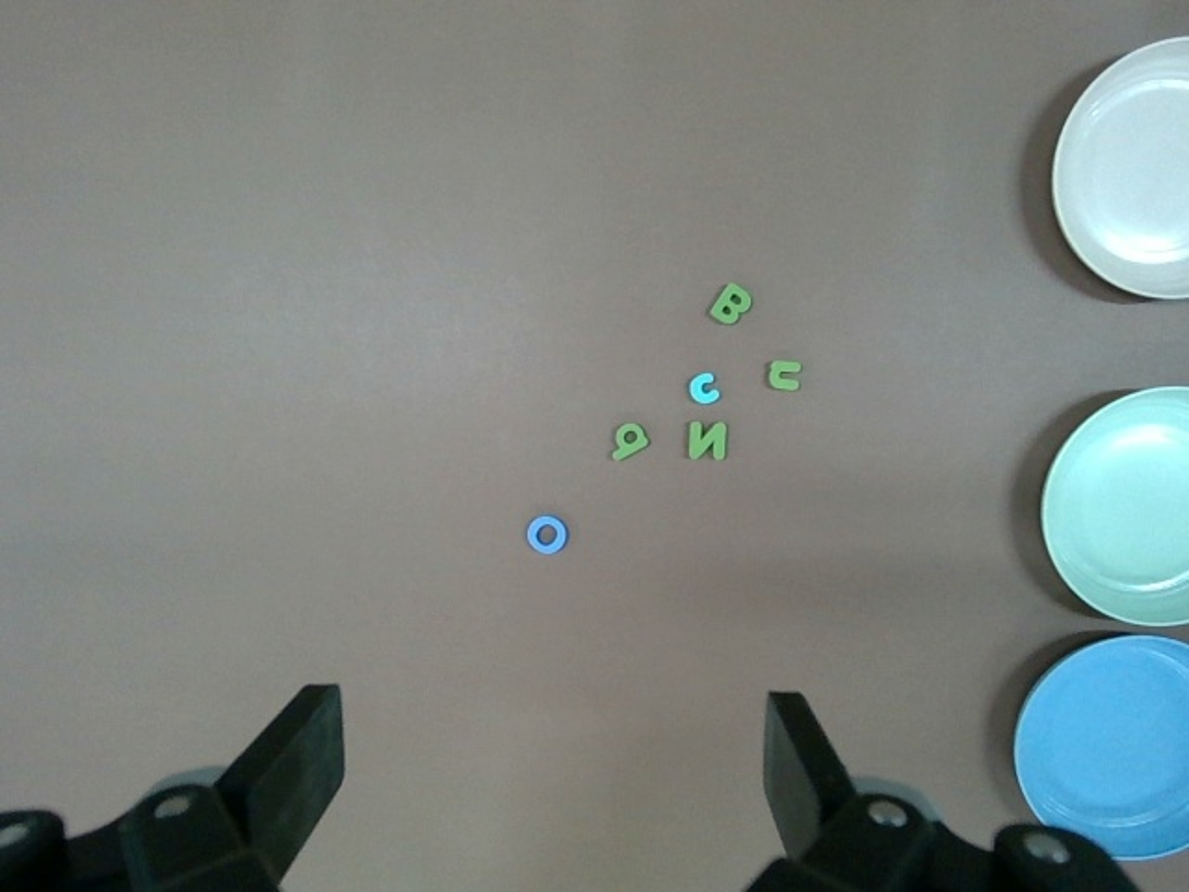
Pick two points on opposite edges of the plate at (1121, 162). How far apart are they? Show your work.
Physical size ≈ 17.5 cm
Edges: (1121, 60), (1121, 287)
Apparent size = 287 - 60 = 227 px
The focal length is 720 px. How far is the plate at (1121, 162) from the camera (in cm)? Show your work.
Depth = focal length × physical size / apparent size = 720 × 17.5 / 227 = 55.5 cm
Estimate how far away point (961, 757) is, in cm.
63.0
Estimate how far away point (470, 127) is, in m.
0.595
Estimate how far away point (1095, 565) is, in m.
0.605
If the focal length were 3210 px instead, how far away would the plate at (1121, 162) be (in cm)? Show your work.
Depth = focal length × physical size / apparent size = 3210 × 17.5 / 227 = 247.5 cm
